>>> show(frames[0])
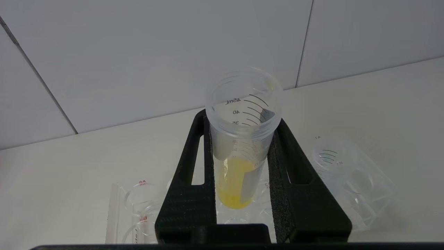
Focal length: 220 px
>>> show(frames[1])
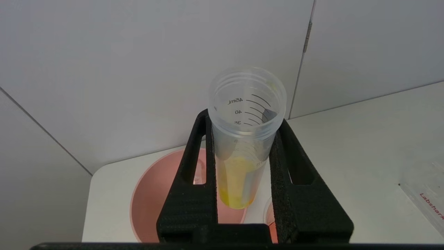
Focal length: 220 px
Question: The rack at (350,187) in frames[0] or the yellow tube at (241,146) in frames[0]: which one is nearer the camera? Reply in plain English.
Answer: I'd say the yellow tube.

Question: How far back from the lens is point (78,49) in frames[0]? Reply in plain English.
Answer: 288 millimeters.

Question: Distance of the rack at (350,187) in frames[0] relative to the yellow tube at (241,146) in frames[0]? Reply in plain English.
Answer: About 231 millimeters apart.

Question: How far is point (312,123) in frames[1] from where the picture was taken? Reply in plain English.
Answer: It's roughly 437 millimeters from the lens.

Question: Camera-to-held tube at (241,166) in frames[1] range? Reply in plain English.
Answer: That's 115 millimeters.

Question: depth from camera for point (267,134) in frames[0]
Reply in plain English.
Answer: Roughly 101 millimeters from the viewpoint.

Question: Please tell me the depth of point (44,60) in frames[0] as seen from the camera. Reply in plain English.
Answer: Close to 287 millimeters.

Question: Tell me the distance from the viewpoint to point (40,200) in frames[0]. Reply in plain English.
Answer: It's roughly 282 millimeters from the lens.

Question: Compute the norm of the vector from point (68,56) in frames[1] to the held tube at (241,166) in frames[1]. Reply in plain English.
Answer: Just about 255 millimeters.

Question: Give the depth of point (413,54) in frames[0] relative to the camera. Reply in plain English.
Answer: Maybe 450 millimeters.

